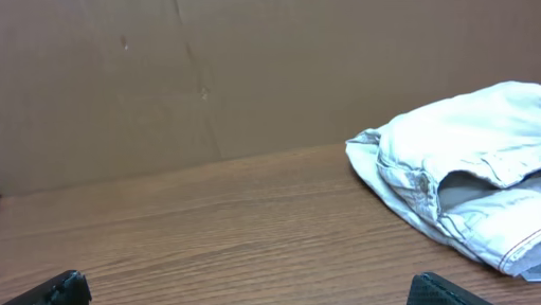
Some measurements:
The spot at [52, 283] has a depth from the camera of 8 cm.
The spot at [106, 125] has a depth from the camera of 61 cm.
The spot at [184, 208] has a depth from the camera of 51 cm.
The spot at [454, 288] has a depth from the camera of 8 cm.
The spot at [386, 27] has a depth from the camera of 55 cm.
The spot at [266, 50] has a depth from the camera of 56 cm.
